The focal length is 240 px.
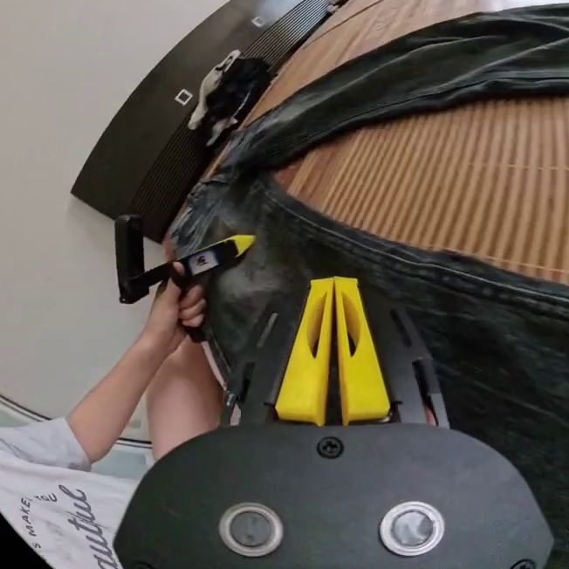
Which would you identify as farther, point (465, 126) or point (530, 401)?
point (465, 126)

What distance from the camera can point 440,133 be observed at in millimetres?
161

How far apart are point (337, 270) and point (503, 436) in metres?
0.16

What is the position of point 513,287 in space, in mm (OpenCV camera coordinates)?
(117, 6, 91)

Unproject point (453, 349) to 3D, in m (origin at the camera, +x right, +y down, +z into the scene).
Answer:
(0.089, 0.038, 0.110)

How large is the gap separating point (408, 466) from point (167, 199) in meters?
1.38

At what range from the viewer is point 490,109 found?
123 mm

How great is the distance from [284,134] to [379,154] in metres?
0.21

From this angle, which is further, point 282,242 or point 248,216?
point 248,216

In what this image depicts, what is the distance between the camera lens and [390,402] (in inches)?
2.36

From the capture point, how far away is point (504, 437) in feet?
0.24

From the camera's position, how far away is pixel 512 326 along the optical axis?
8.7cm

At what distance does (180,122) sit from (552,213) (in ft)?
4.71

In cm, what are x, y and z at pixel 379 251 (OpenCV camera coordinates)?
(6.9, -2.3, 17.0)

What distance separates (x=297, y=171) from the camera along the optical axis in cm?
32.9

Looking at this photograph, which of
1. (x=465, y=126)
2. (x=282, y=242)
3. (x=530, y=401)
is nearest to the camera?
(x=530, y=401)

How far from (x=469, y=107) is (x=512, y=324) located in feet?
0.65

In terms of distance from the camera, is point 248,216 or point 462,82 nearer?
point 462,82

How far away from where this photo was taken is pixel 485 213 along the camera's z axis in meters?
0.12

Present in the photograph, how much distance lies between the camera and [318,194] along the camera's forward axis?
270 mm

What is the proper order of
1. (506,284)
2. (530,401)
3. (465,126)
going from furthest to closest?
(465,126) > (506,284) > (530,401)

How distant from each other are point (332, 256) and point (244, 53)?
155.2 centimetres

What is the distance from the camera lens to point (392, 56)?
9.48 inches
